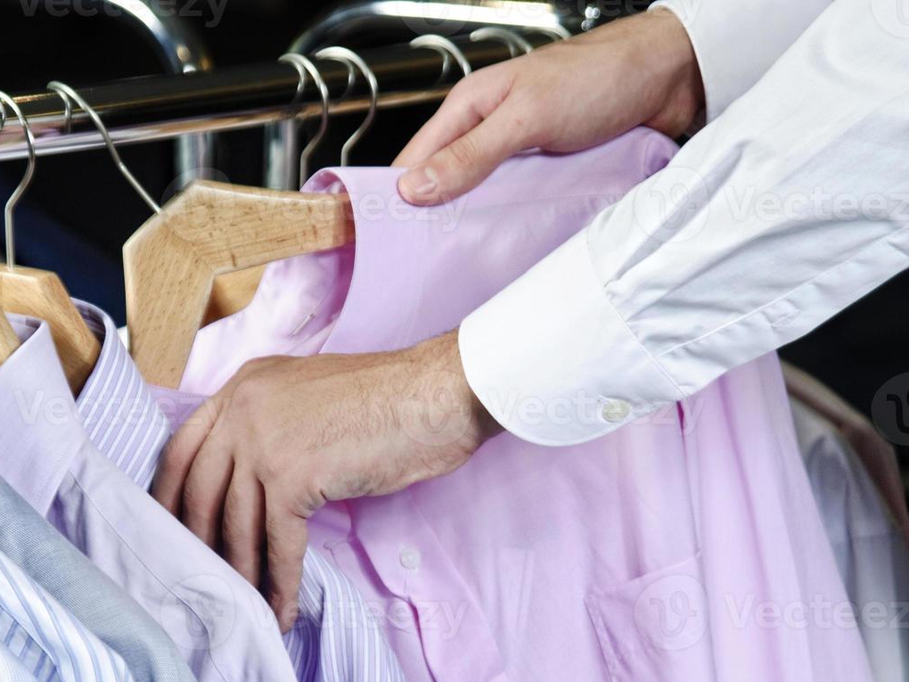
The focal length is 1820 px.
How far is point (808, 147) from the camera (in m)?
1.063
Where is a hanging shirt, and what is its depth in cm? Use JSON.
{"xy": [94, 610], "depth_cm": 100.4}
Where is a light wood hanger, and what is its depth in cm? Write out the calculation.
Location: (208, 252)
Endpoints: (126, 302), (346, 194)
Span in pixels = sqrt((346 - 126)**2 + (302 - 194)**2) = 245 px
Physical span ~ 15.4 cm
Depth = focal length * physical span / span in pixels = 1820 * 15.4 / 245 = 114.4 cm
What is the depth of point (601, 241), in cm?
110.6
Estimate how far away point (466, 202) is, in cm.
123.6
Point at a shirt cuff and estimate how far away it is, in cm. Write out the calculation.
Location: (560, 356)
Endpoints: (490, 300), (642, 415)
Span in pixels = sqrt((642 - 490)**2 + (415 - 300)**2) = 191 px
Physical span ~ 11.7 cm
Depth = focal length * physical span / span in pixels = 1820 * 11.7 / 191 = 111.5 cm
